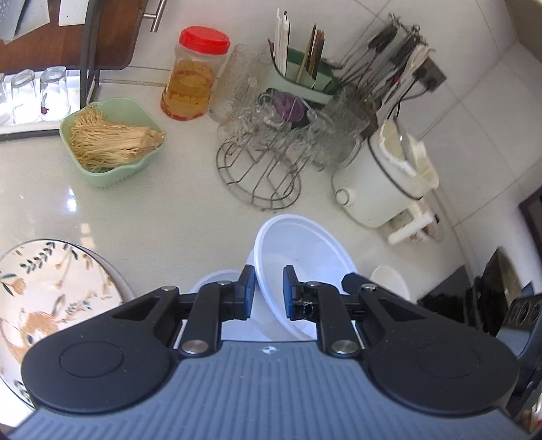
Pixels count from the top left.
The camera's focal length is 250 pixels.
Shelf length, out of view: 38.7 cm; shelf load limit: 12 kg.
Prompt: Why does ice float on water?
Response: Ice floats because it is less dense than liquid water.

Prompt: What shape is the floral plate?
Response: Round

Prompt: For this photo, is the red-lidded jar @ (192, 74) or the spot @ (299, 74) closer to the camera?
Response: red-lidded jar

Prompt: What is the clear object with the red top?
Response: It is a jar with amber-coloured contents.

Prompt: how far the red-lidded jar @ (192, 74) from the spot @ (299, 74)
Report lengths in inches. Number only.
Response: 9

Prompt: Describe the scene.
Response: A black gripper holds a white bowl over a pale countertop. Around it are a floral plate, a green container of dry noodle-like strands, a jar with a red lid and a wire rack. Kitchen utensils stand in containers near a tiled wall.

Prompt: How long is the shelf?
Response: 38.7 cm

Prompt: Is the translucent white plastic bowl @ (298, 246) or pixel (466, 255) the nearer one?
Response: translucent white plastic bowl @ (298, 246)

